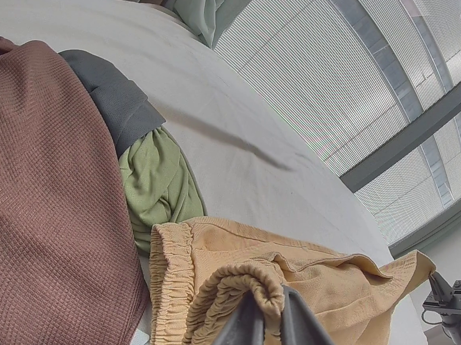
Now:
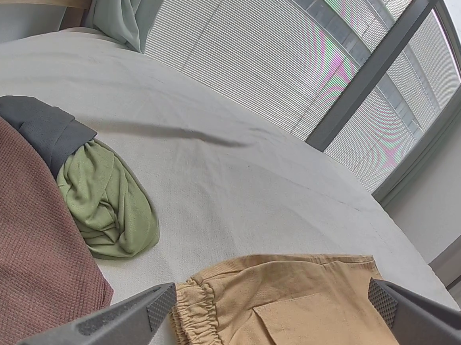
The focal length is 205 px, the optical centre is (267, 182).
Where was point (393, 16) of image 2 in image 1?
[452, 76]
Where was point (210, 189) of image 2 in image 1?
[256, 209]
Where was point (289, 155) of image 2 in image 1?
[325, 190]
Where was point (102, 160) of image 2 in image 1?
[169, 153]
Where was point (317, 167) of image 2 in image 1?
[347, 208]
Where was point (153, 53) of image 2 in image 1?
[221, 52]
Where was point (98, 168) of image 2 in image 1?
[164, 162]
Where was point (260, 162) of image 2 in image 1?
[301, 192]
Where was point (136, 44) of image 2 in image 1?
[209, 40]
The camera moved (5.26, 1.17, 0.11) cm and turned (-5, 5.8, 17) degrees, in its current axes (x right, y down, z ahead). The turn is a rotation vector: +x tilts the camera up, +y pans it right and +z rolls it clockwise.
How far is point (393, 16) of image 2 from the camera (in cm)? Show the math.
Match in image 1: (452, 76)
Lens distortion: too large to triangulate
Depth: about 104.5 cm
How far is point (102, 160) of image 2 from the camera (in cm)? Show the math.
Match in image 1: (169, 153)
Lens distortion: too large to triangulate
Depth: about 18.8 cm
